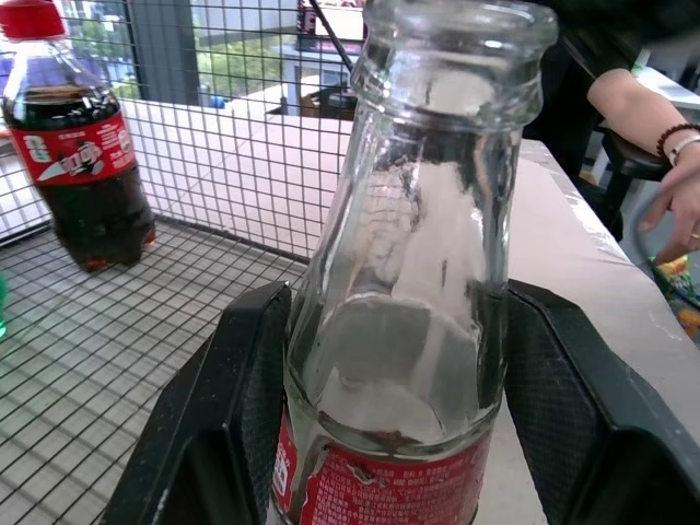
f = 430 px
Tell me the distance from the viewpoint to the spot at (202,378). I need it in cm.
6.6 cm

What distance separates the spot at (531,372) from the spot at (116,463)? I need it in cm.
17.8 cm

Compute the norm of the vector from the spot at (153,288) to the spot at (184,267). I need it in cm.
2.7 cm

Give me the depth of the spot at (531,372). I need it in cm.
7.9 cm

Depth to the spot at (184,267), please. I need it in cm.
30.2 cm

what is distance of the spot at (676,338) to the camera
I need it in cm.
26.5 cm

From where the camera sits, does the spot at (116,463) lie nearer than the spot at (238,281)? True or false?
true

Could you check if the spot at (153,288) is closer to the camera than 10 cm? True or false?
false

